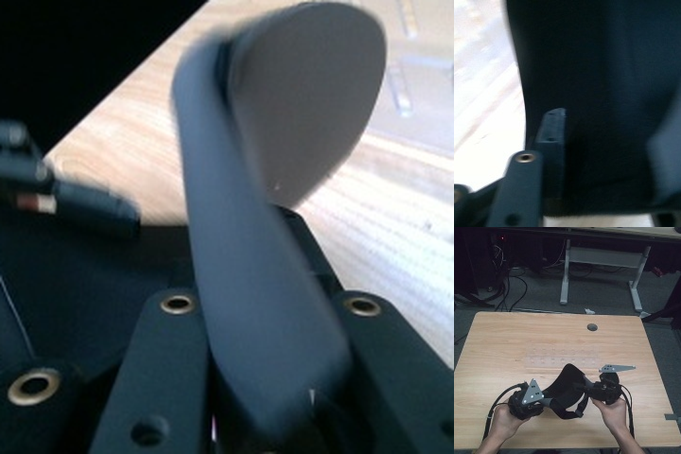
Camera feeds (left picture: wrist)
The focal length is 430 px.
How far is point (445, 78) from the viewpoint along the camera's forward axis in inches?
8.42

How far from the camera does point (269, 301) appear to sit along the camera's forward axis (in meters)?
0.070

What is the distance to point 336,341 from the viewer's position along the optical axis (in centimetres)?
6.7

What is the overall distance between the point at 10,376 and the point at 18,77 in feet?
2.610

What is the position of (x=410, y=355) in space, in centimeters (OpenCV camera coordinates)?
(2.8, 1.9, 6.5)

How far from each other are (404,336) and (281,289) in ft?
0.069

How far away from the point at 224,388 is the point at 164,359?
0.034 ft

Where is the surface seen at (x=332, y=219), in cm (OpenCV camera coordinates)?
(6.5, -0.5, 26.5)

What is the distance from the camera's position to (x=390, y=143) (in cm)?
27.8

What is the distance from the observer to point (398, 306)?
0.217 m

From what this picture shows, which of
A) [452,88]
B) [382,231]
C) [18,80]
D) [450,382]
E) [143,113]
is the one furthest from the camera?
[18,80]

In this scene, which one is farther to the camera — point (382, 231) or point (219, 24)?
point (219, 24)

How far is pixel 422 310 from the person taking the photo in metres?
0.210

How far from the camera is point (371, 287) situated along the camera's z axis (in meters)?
0.229

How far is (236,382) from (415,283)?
18.2 centimetres

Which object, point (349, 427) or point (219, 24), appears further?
point (219, 24)

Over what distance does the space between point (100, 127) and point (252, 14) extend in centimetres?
21.3

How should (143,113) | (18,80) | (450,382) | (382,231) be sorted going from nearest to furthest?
(450,382)
(382,231)
(143,113)
(18,80)

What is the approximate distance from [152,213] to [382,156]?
0.590 ft

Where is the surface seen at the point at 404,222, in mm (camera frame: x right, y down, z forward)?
(100, -2, 242)

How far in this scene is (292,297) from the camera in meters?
0.070

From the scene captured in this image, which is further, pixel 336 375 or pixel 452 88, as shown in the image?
pixel 452 88

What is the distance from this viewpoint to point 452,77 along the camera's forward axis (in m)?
0.212
